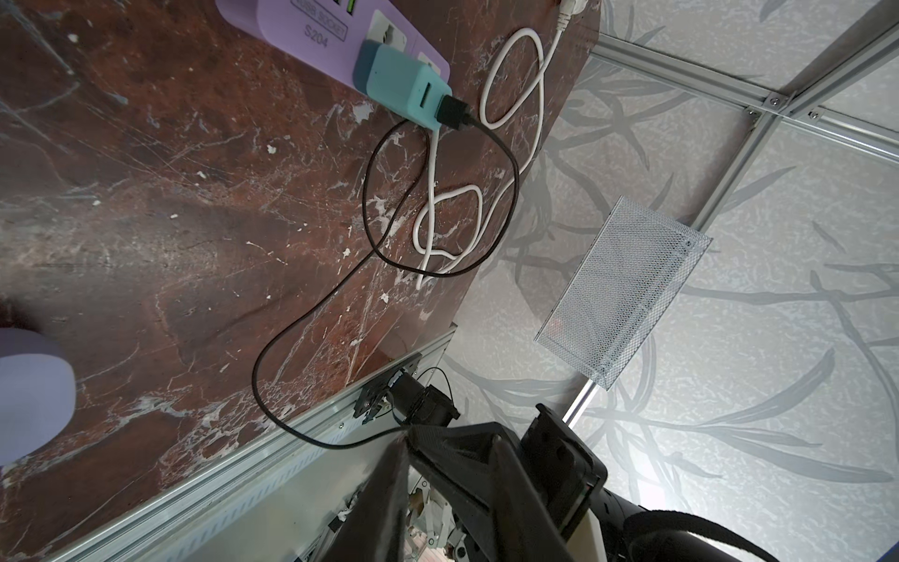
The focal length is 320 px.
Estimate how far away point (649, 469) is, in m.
0.749
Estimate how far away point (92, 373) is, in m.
0.177
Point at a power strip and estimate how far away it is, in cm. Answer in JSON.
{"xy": [320, 30], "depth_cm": 15.7}
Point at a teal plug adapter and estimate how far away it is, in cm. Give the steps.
Location: (394, 78)
Edges: (356, 62), (439, 102)
Size in the image = sqrt((439 - 356)^2 + (102 - 62)^2) = 92 px
Real size: about 5.2 cm
Depth = focal length * real size / size in the image = 320 * 5.2 / 92 = 18.1 cm
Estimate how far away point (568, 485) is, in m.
0.172
